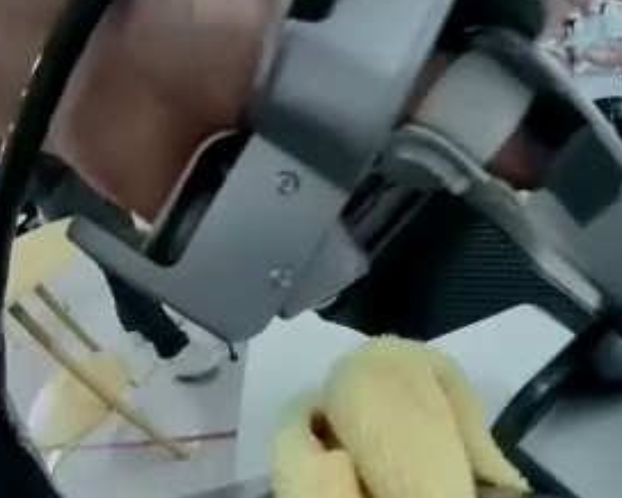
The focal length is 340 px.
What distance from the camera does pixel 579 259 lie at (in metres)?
0.083

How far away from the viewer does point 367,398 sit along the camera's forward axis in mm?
62

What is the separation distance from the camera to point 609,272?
3.21 inches

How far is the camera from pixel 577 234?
0.083 metres

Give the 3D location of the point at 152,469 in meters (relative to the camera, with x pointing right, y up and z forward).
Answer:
(-0.577, -0.725, 1.014)

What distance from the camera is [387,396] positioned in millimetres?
62

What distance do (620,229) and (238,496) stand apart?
126 mm

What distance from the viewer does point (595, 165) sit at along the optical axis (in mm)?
80

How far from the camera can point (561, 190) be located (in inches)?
3.27

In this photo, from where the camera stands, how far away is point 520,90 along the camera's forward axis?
8.5cm

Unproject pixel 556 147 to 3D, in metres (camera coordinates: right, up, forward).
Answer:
(0.069, 0.032, 0.083)

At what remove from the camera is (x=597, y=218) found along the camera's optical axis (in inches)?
3.21

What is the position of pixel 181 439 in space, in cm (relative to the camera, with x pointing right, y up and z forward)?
(-47.9, -65.0, 109.2)
